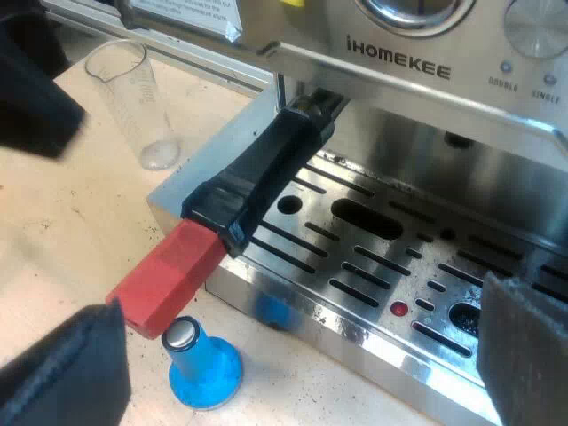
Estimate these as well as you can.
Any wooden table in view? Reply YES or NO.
YES
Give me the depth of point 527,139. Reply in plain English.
I'd estimate 7.1in.
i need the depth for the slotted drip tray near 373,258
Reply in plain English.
14.6in, roughly.
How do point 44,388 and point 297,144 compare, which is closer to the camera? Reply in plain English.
That's point 44,388.
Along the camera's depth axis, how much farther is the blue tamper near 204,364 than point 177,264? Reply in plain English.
Roughly 5.5in.
